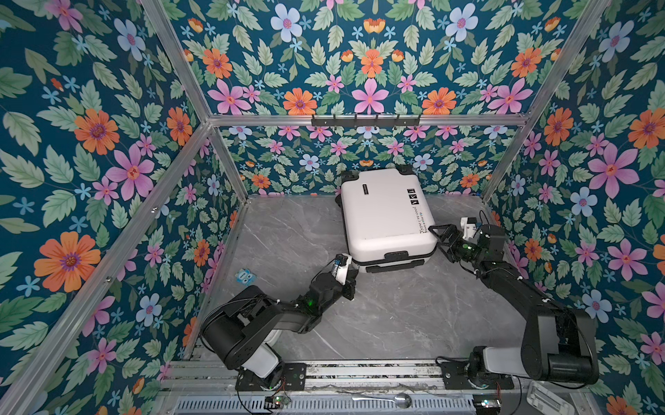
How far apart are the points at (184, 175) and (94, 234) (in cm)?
34.2
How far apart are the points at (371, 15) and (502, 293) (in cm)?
80.6
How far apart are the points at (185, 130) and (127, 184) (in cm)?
30.1
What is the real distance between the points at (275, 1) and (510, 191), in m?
1.078
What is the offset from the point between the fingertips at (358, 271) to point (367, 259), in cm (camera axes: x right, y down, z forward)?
2.9, -4.2, -1.4
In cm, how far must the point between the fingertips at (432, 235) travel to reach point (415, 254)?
8.7
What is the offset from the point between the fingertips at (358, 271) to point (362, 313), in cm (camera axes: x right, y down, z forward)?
1.4, 14.6, 0.2
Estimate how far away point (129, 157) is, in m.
0.642
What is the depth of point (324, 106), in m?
0.920
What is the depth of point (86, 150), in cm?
54.1
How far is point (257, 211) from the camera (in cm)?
118.0
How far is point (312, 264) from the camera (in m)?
0.993
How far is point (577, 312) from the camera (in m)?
0.449
